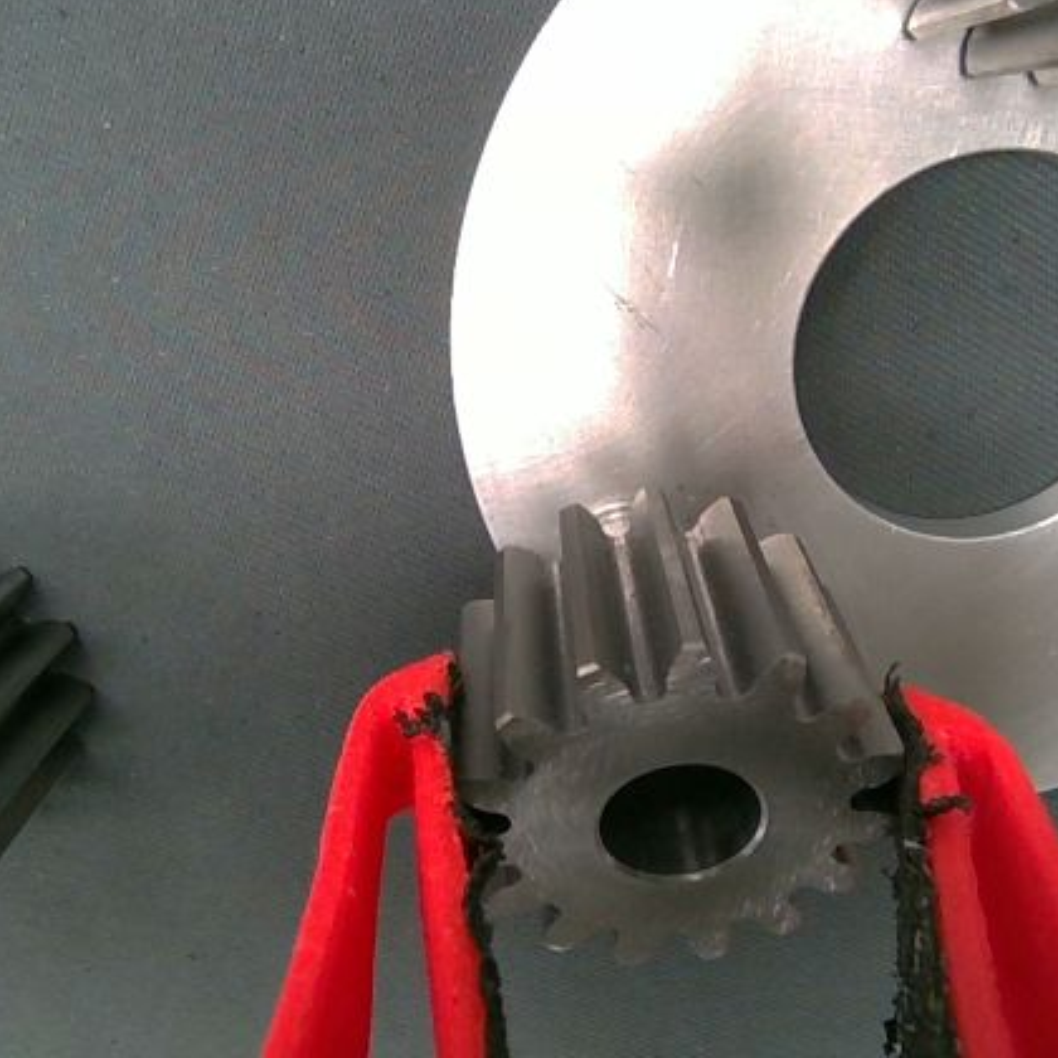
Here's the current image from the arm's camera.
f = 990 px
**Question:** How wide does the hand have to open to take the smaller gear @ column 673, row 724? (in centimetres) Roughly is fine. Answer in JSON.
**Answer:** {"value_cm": 4}

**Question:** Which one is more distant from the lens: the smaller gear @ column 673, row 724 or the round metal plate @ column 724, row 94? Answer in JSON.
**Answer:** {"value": "round metal plate"}

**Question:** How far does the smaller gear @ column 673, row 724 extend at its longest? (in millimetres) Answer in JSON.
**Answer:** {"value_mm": 55}

